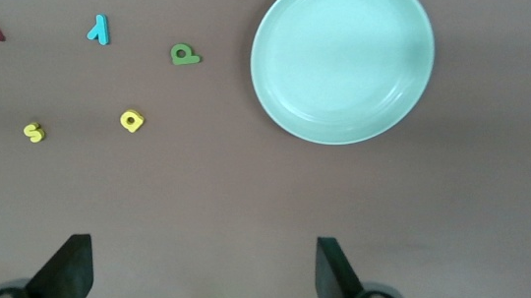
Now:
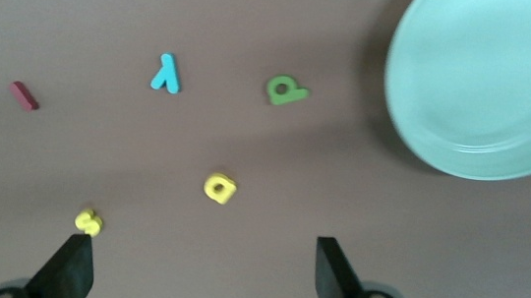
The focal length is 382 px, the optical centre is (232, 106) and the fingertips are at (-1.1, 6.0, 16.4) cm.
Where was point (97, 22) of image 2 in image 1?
out of view
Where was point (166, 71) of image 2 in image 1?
[99, 27]
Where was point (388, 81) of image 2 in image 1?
[252, 60]
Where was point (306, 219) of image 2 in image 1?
[193, 152]
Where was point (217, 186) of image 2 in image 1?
[130, 119]
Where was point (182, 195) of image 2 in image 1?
[103, 122]
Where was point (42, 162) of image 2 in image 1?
[4, 82]
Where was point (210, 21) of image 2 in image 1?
out of view
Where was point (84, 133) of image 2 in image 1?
[36, 64]
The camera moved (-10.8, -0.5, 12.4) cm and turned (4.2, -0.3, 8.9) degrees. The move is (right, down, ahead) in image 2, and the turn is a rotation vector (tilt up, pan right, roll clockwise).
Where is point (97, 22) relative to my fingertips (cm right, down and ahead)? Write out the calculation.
Same point in image 1: out of view, so can't triangulate
Depth by eye ≈ 32.1 cm
Right of the camera ≈ -11.4 cm
Down from the camera ≈ -7.2 cm
Offset = (right, down, depth) - fingertips = (-11.4, -7.2, 32.1) - (-1.1, 6.0, 16.4) = (-10.3, -13.2, 15.7) cm
Would closing now pinch that exact spot? no
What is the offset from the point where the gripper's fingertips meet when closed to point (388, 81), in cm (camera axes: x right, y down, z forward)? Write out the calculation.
Same point in image 1: (252, 60)
Lens distortion: small
Corrected for the turn = (252, 60) rotated by (-4.2, 0.3, -8.9) degrees = (249, 85)
Shift in x = 249 - 388 = -139 px
Pixels from centre = 249 - 232 = 17 px
Depth = (focal length × move right - pixels from centre × move ahead) / shift = (382 × (-10.8) - 17 × 12.4) / (-139) = (-4125.6 - 210.8) / (-139) = -4336.4 / (-139) = 31.2 cm
Right of the camera ≈ 12.9 cm
Down from the camera ≈ -2.1 cm
Offset = (right, down, depth) - fingertips = (12.9, -2.1, 31.2) - (-1.1, 6.0, 16.4) = (14.0, -8.1, 14.8) cm
Would closing now pinch that exact spot? no
